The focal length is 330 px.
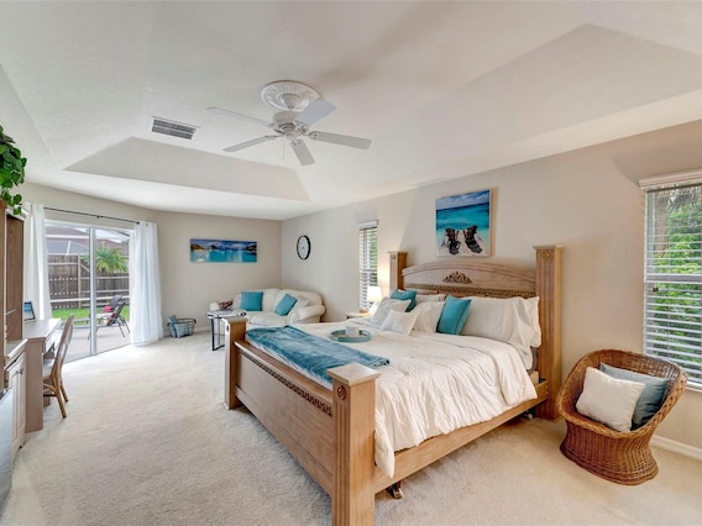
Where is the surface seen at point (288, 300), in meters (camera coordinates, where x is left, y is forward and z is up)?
(1.15, 6.12, -0.70)

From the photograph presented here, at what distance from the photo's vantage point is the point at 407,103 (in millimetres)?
2756

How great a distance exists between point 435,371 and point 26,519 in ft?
8.43

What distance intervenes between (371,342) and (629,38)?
268cm

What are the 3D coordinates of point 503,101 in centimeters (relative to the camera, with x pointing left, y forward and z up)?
(-119, 253, 125)

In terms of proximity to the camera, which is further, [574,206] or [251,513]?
[574,206]

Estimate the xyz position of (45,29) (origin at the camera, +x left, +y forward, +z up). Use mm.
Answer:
(1721, 1882, 1320)

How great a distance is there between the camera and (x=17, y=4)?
1.69 m

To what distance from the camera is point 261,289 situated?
24.2 ft

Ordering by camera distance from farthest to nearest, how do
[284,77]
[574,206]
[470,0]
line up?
[574,206] > [284,77] > [470,0]

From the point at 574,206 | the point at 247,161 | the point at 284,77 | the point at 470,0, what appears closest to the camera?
the point at 470,0

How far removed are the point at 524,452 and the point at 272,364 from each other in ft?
6.83

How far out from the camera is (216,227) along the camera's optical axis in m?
7.00

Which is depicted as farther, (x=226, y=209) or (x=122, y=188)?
(x=226, y=209)

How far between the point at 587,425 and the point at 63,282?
21.4ft

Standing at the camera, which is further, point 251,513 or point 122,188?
point 122,188

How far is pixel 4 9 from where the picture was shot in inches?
67.3

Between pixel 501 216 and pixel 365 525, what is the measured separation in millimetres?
3064

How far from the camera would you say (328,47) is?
2.06 metres

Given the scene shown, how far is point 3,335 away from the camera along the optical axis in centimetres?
206

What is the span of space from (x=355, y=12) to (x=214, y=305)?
232 inches

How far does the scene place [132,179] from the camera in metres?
3.96

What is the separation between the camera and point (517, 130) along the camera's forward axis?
2712 millimetres
